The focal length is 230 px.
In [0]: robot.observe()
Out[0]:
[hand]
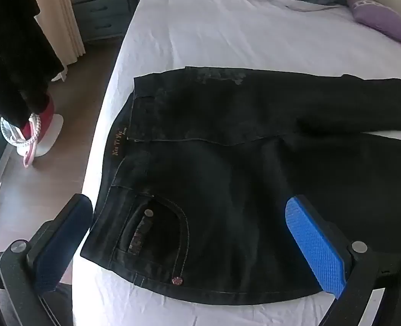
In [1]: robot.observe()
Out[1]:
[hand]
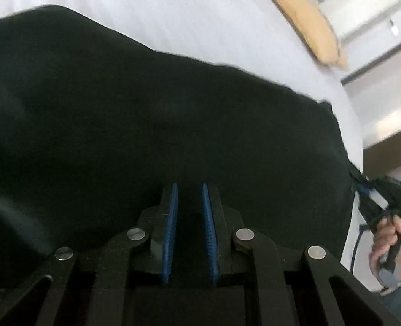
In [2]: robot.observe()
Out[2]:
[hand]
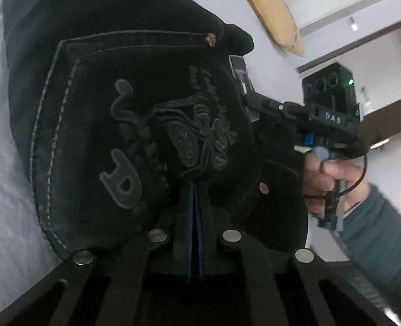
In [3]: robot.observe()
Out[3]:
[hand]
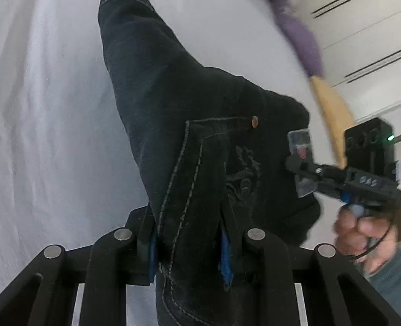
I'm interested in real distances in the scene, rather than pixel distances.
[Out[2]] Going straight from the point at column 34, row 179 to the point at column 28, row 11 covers 8.9 cm.
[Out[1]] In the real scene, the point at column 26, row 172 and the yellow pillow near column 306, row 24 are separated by 89.0 cm, point to point.
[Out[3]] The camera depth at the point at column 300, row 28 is 83.5 cm.
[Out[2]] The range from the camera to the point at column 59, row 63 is 8.7 cm.
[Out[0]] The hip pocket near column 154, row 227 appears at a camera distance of 27.6 cm.
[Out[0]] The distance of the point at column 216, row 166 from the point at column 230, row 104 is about 13.8 cm.
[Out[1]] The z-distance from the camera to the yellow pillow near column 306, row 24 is 67.0 cm.
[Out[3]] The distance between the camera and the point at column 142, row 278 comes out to 7.3 cm.
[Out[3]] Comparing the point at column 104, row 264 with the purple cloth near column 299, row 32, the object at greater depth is the purple cloth near column 299, row 32.
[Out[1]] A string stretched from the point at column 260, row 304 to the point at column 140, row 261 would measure 4.3 cm.
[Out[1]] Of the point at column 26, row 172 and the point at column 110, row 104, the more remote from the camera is the point at column 110, row 104.
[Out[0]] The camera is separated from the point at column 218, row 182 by 31.7 cm.
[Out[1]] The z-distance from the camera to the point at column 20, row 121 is 8.6 cm.
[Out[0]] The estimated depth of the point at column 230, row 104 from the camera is 41.2 cm.
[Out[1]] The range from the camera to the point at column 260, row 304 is 5.3 cm.
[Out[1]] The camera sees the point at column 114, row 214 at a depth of 10.6 cm.
